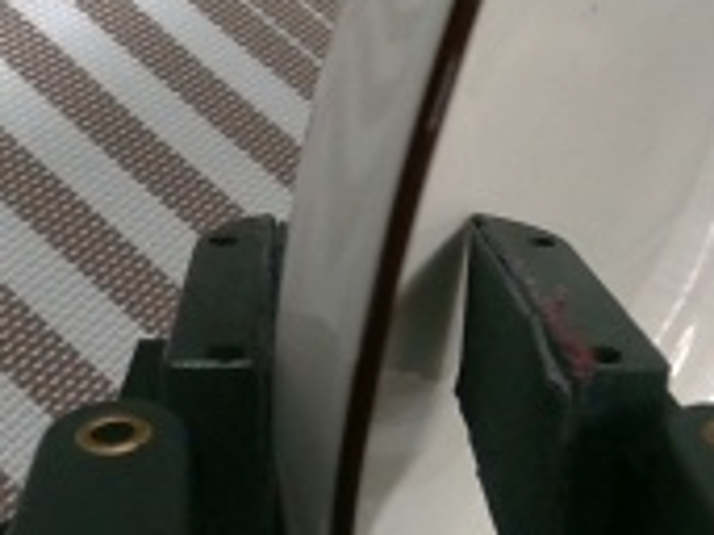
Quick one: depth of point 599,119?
It's about 14.8 cm away.

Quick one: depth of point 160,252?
It's about 16.6 cm away.

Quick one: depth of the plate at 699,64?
It's about 16.6 cm away.

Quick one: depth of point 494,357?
It's about 9.2 cm away.

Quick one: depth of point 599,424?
It's about 7.5 cm away.

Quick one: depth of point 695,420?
It's about 7.6 cm away.

